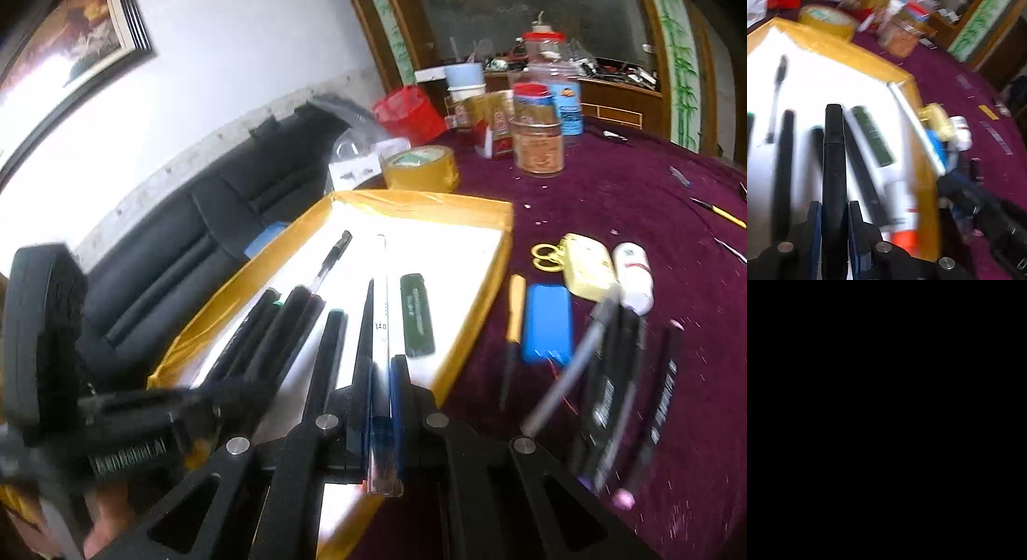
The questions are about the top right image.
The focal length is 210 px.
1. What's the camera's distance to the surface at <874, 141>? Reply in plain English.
9 inches from the camera.
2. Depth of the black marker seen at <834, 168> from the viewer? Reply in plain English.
Close to 5 inches.
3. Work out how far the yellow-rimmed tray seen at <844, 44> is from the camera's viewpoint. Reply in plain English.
Estimated at 11 inches.
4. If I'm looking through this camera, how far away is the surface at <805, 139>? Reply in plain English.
The depth is 7 inches.
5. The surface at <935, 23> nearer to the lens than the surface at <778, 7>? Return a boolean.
false
